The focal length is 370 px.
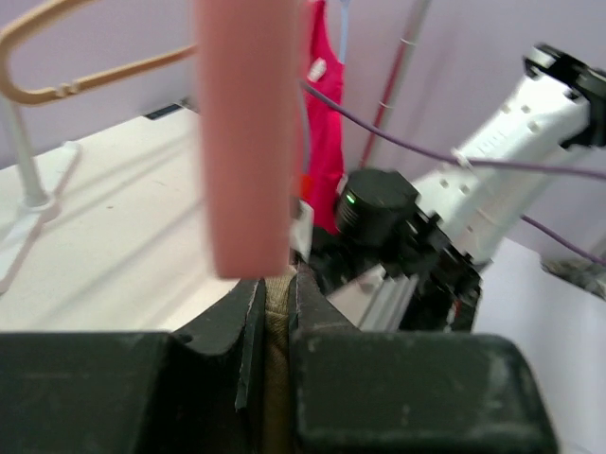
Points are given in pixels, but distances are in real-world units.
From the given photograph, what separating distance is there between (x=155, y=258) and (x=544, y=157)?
0.555 m

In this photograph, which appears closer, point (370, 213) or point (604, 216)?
point (370, 213)

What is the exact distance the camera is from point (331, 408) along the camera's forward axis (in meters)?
0.031

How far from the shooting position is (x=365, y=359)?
3.3cm

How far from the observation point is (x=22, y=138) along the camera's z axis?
1.741ft

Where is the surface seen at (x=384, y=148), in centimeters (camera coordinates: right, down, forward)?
(20.4, -18.7, 85.0)

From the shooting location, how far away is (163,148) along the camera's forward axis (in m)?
0.836

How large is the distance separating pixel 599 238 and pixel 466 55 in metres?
0.446

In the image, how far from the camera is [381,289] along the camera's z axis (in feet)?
2.150

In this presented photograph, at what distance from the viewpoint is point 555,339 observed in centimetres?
64.7

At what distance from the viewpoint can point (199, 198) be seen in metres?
0.738

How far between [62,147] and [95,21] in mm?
255

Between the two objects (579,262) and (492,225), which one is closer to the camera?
(492,225)

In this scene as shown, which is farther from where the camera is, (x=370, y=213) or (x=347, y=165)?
(x=347, y=165)

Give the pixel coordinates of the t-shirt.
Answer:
(276, 317)

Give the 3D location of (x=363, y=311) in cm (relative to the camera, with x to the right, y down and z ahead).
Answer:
(11.1, 13.4, 61.3)

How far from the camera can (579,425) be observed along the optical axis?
540 mm

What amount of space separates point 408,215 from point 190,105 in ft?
2.831

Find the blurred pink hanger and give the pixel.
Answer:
[249, 131]
